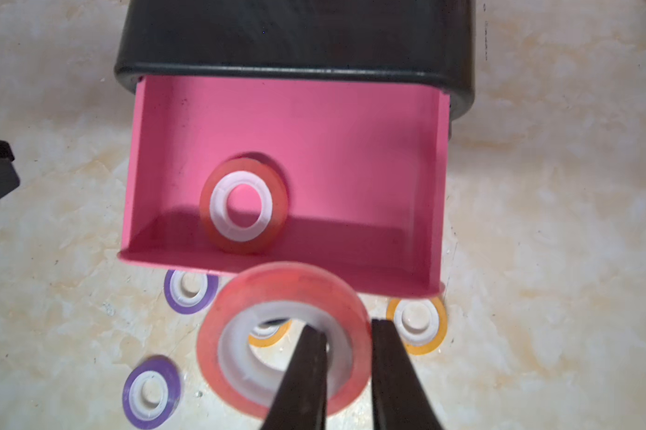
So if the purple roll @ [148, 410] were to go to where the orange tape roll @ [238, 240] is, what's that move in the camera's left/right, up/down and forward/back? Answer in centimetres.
Right: 12.5 cm, up: 17.8 cm, back: 11.0 cm
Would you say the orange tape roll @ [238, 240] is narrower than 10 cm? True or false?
True
